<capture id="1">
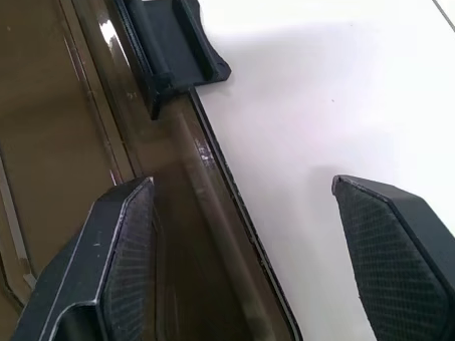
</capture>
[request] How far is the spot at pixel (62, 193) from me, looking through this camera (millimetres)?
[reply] 100mm.
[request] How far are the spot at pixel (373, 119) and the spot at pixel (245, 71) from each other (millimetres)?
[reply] 43mm.
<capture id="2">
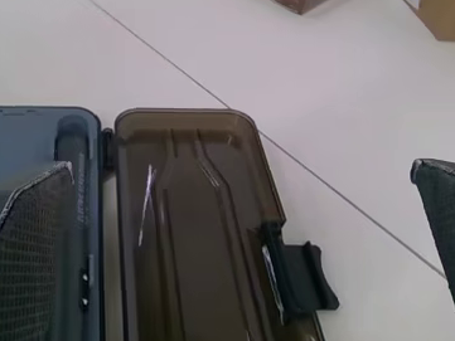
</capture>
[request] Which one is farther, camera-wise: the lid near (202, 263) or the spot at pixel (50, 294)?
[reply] The lid near (202, 263).
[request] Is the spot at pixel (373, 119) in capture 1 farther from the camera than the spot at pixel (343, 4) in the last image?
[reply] No.
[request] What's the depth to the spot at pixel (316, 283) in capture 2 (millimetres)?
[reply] 231mm.
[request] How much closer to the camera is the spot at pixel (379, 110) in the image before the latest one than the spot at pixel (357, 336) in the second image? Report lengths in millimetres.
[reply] 91mm.
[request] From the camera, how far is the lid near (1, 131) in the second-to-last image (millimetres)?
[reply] 101mm.
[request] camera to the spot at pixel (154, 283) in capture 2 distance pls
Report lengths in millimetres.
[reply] 214mm.
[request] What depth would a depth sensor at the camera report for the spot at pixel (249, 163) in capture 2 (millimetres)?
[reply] 275mm.
